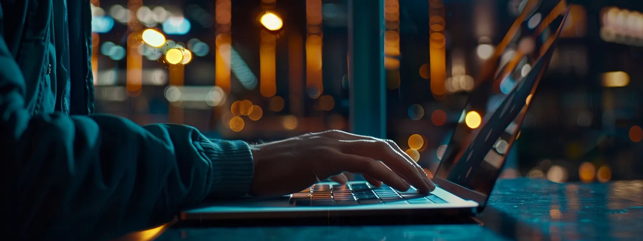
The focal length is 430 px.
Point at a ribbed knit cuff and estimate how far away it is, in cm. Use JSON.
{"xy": [229, 168], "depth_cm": 45.5}
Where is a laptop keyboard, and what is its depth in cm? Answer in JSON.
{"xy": [358, 195], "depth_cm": 47.4}
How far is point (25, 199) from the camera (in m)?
0.300
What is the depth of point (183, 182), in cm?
39.4
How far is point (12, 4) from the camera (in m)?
0.429
